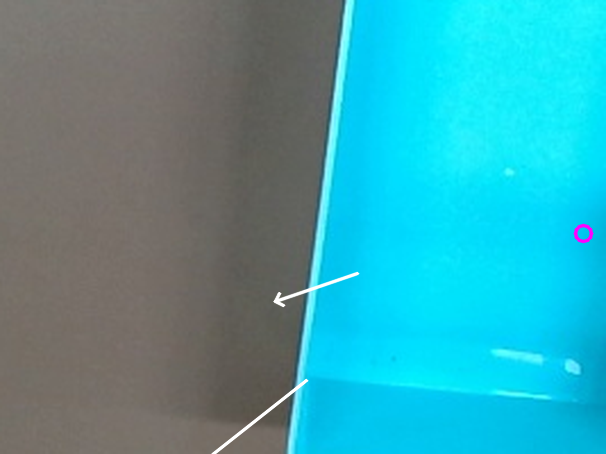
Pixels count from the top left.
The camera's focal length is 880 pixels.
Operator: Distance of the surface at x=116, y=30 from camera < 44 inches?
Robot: Yes
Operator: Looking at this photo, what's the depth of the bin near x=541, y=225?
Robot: It's about 22.1 inches away.
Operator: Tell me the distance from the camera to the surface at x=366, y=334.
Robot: Approximately 22.8 inches.
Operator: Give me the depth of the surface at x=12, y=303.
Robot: Roughly 22.2 inches from the viewpoint.
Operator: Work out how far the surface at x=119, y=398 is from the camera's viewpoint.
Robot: I'd estimate 23.1 inches.
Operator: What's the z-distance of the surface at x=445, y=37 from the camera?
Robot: 20.6 inches from the camera.
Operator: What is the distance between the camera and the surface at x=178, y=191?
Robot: Looks like 21.5 inches.
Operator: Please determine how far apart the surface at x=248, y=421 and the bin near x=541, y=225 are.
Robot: approx 9.1 inches
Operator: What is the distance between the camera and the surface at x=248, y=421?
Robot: It's roughly 23.5 inches from the lens.
